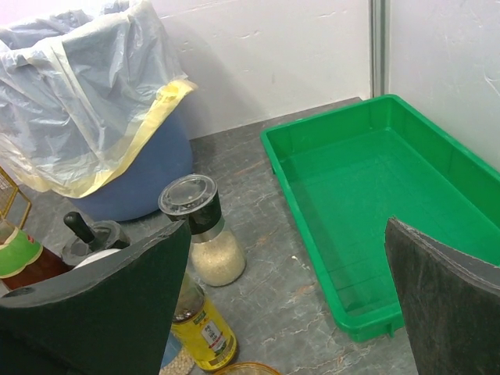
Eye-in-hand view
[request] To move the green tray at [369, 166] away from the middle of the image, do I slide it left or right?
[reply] right
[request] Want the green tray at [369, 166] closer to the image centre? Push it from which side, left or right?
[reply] right
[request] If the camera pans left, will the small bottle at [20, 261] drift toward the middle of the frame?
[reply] yes
